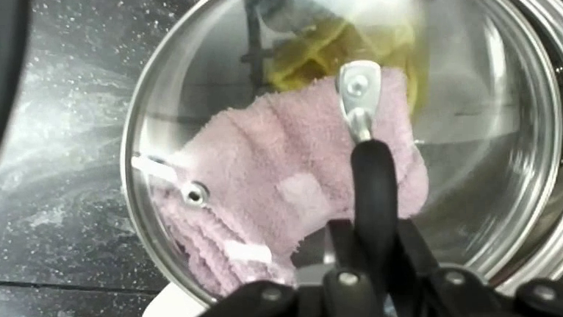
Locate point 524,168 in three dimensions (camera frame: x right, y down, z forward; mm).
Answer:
(95, 4, 214)

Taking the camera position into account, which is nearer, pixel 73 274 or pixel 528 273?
pixel 528 273

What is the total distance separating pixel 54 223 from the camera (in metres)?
0.372

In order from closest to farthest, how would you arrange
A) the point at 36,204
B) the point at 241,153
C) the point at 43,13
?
1. the point at 241,153
2. the point at 43,13
3. the point at 36,204

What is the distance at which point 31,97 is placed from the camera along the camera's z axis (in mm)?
333

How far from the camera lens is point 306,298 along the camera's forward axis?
12.6 centimetres

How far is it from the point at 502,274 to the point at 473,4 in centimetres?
10.7

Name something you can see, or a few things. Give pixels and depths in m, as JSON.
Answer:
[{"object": "nubby pink cloth", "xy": [274, 145], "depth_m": 0.211}]

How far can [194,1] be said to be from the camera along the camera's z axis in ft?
0.963

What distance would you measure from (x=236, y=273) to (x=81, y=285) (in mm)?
211

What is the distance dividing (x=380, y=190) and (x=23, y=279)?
0.344 metres

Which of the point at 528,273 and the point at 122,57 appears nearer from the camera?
the point at 528,273

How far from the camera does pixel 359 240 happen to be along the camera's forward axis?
0.492ft

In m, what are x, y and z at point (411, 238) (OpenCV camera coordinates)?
(0.037, 0.023, 0.151)

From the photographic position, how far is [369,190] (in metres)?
0.150

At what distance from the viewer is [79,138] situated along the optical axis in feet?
1.116

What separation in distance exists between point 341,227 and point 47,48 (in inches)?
9.33

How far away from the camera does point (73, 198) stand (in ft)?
1.182
